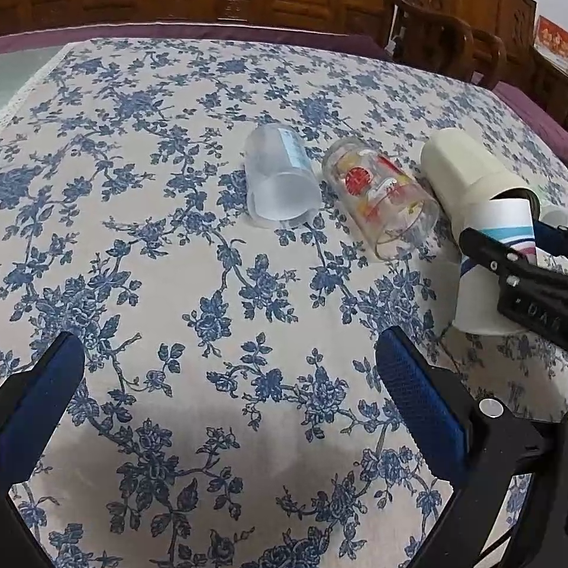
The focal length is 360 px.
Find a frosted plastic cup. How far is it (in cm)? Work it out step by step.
Pixel: (283, 189)
Edge pixels: (273, 123), (287, 225)
Span in the image = √((287 − 273)² + (225 − 123)²) = 103 px
True span ≈ 8.9 cm
Depth = focal length × true span ÷ span in the image = 360 × 8.9 ÷ 103 = 31.1 cm
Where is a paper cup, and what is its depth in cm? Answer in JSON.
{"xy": [503, 219], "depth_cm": 18.7}
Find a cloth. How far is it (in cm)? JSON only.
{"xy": [230, 445], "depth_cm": 17.7}
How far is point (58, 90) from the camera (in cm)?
45.6
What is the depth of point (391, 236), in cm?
30.0
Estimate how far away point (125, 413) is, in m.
0.184
